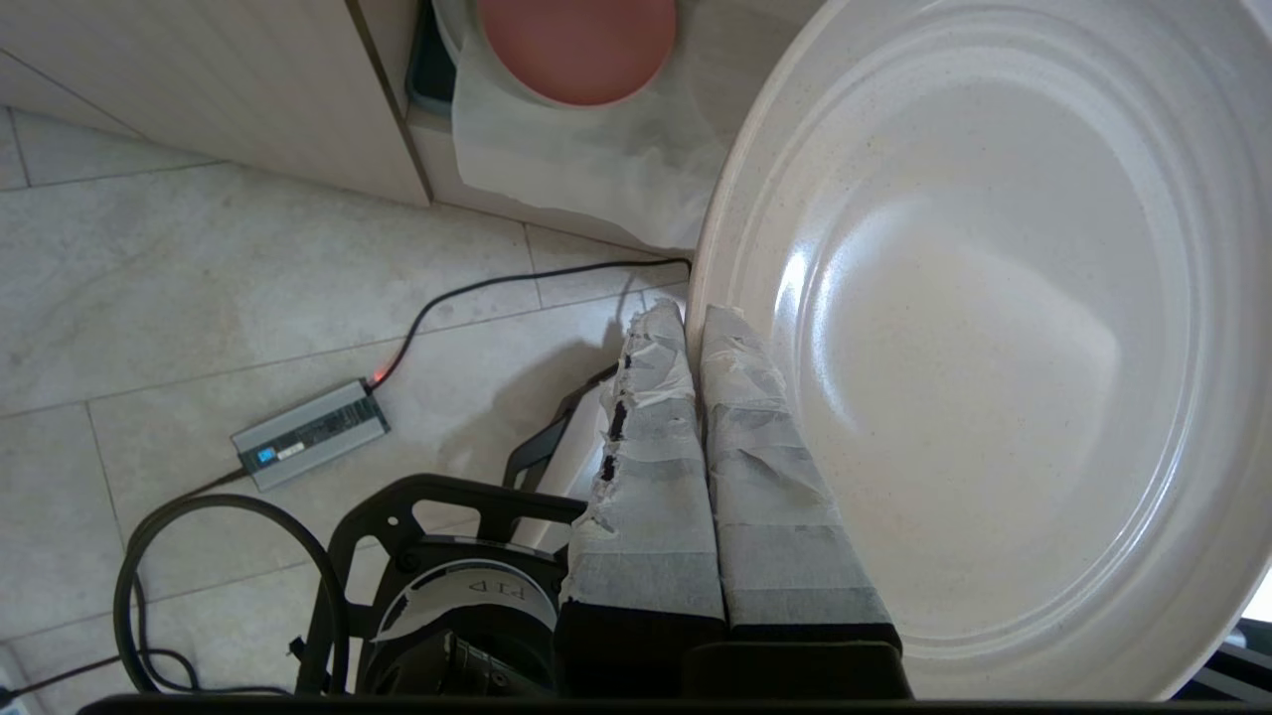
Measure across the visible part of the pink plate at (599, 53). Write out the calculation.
True span ~ 17.8 cm
Opposite edges: (495, 53), (671, 53)
Apparent span = 671 - 495 = 176 px
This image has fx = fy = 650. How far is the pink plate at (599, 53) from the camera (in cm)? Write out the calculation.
Depth = focal length * true span / apparent span = 650 * 17.8 / 176 = 65.7 cm
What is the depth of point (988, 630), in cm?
18.0
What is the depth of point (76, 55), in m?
0.617
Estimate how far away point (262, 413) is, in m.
1.077
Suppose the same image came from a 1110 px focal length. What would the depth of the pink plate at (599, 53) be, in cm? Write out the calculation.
Depth = focal length * true span / apparent span = 1110 * 17.8 / 176 = 112.3 cm
